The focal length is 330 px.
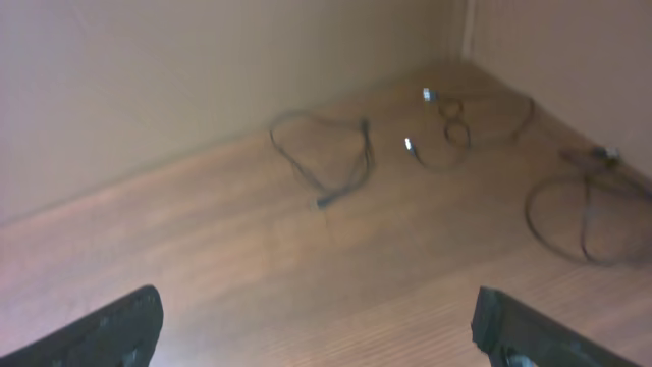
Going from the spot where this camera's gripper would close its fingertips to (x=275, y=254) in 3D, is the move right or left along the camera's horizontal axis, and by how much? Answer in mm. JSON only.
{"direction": "left", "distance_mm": 80}

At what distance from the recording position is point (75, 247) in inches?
26.22

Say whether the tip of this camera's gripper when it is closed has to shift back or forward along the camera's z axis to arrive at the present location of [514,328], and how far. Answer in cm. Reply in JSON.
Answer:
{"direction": "back", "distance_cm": 1.7}

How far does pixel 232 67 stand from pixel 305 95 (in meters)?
0.179

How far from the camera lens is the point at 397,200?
0.580m

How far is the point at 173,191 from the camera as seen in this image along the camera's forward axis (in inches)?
28.32

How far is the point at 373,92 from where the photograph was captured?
813 millimetres

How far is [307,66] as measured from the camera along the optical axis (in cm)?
74.2

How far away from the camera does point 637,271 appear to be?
1.398ft

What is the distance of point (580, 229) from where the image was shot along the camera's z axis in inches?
18.81

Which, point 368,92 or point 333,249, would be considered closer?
point 333,249

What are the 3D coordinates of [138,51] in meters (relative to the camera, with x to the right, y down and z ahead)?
(-0.348, -0.247, 0.618)

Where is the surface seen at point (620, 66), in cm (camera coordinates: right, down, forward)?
(45.1, -17.5, 49.5)

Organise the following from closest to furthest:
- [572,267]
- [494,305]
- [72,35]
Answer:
[494,305], [572,267], [72,35]

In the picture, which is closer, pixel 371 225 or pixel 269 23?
pixel 371 225

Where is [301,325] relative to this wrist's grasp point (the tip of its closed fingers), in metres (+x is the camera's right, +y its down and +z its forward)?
(-0.031, 0.169, 0.374)

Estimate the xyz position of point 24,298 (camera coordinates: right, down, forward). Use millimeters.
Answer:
(-551, 214, 606)

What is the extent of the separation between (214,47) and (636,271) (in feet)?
2.516

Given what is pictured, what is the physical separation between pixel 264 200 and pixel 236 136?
0.236 meters

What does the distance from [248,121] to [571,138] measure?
26.01 inches

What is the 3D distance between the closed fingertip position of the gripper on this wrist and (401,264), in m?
0.431

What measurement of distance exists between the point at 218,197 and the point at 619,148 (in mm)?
724

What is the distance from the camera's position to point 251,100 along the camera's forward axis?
0.754 meters

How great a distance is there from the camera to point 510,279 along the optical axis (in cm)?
45.2

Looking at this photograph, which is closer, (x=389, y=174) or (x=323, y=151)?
(x=389, y=174)

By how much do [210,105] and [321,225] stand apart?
0.381 meters

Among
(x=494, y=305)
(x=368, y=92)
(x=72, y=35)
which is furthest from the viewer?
(x=368, y=92)
